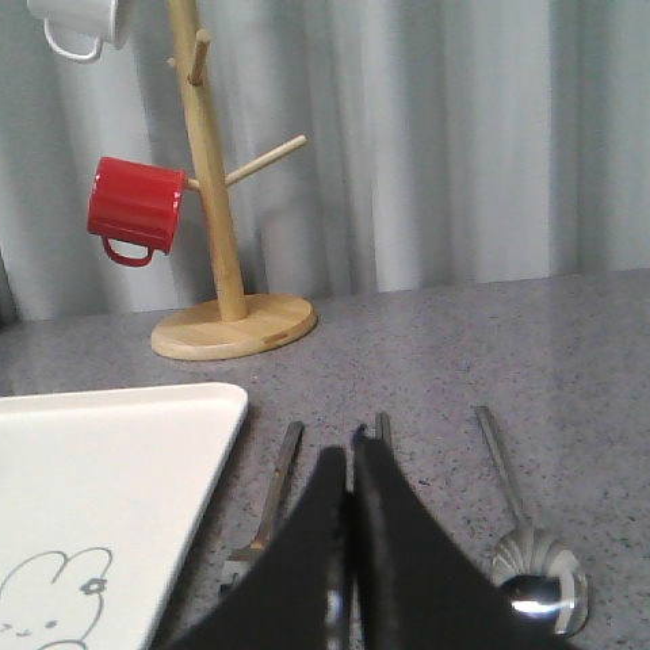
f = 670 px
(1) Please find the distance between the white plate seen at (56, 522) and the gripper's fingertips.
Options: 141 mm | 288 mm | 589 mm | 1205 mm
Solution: 288 mm
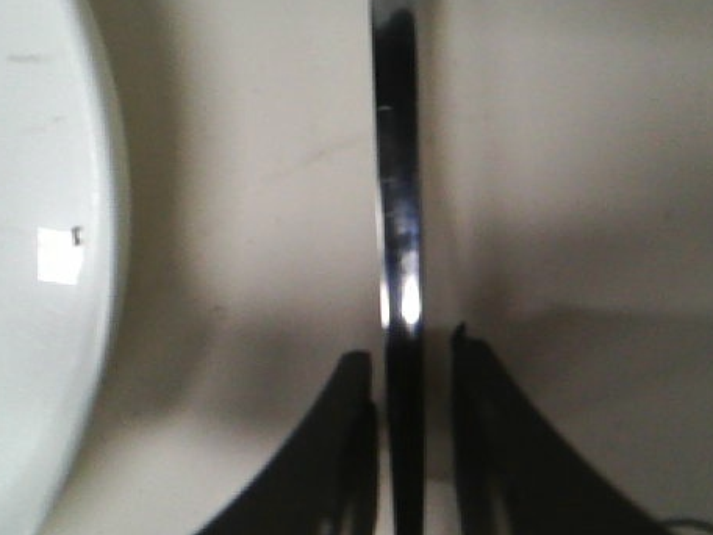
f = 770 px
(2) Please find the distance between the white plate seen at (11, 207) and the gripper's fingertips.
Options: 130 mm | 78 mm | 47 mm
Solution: 78 mm
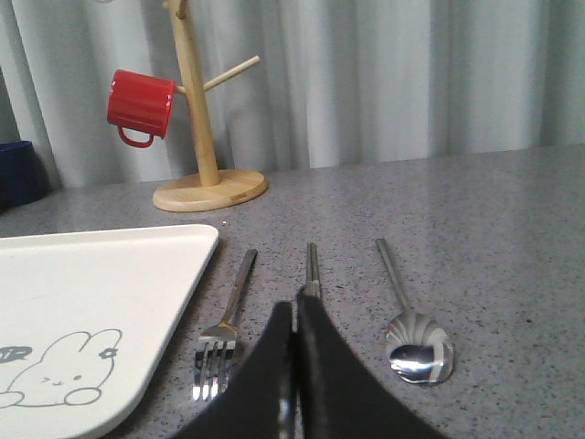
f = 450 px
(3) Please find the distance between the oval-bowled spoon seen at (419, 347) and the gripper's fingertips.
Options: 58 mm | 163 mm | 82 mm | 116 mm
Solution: 163 mm
